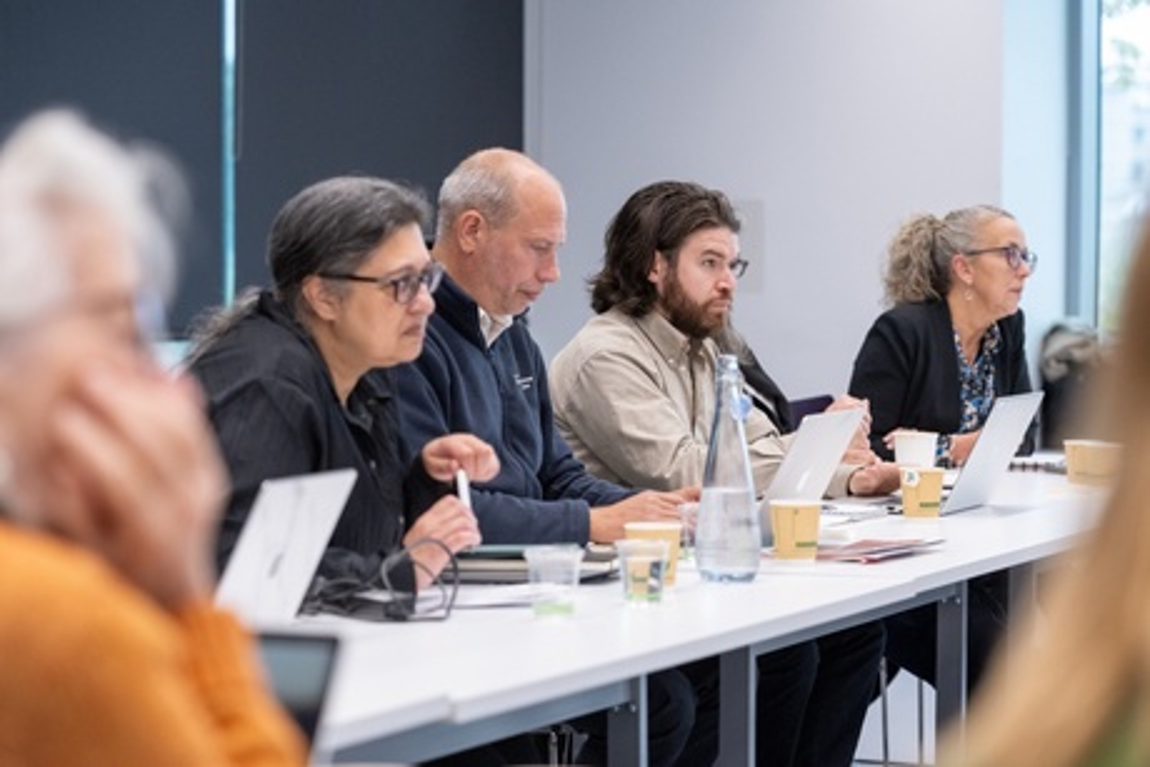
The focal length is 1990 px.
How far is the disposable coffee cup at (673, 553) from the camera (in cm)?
315.0
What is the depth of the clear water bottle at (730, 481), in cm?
320.5
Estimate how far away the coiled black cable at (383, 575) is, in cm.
282.6
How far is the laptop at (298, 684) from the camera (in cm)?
178.8
